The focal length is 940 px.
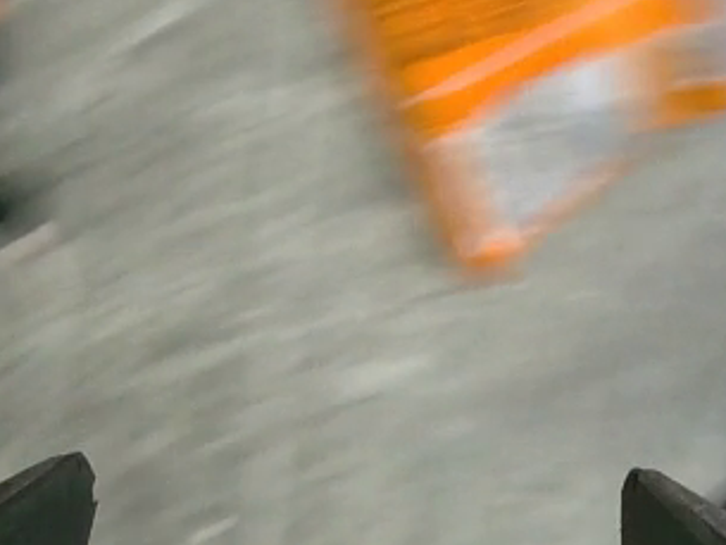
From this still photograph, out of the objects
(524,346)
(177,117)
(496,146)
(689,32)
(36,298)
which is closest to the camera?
(36,298)

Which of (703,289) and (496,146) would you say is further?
(703,289)

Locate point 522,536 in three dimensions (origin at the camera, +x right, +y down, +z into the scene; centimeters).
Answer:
(9.2, 15.2, 52.3)

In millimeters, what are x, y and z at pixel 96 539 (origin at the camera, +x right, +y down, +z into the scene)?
(-107, 107, 366)

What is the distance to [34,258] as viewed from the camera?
36.5 cm

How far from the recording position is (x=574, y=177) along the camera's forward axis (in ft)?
1.75

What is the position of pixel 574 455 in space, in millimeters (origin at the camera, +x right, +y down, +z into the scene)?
(130, 112, 558)

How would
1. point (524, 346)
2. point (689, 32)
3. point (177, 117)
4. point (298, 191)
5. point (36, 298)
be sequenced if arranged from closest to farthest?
point (36, 298)
point (177, 117)
point (298, 191)
point (524, 346)
point (689, 32)

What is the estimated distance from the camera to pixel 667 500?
0.398ft

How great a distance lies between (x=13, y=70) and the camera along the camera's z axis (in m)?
0.37

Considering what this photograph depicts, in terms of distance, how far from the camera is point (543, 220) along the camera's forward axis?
0.51 metres

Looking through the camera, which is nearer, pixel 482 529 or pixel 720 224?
pixel 482 529

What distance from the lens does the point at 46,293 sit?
36.6 centimetres

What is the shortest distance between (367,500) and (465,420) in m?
0.08

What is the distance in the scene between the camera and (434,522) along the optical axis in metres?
0.48

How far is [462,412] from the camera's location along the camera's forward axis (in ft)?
1.64

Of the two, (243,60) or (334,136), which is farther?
(334,136)

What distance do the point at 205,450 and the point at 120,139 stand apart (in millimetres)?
135

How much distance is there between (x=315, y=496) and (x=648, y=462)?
273mm

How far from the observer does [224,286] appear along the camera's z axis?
1.366 ft

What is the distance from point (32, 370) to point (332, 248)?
0.16 meters

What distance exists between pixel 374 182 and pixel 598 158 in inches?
5.85

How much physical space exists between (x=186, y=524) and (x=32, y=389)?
88mm
